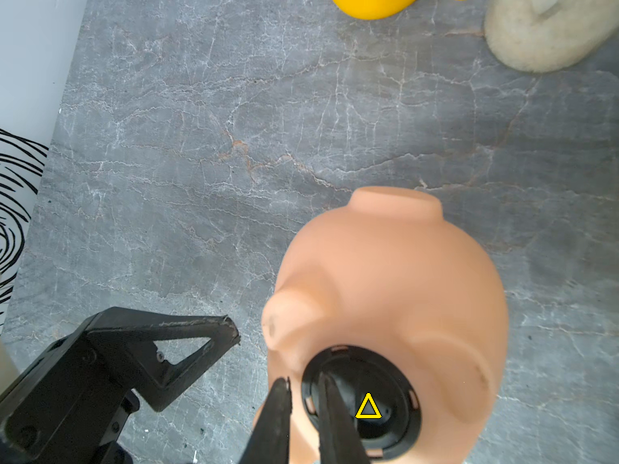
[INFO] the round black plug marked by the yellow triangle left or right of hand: Right.
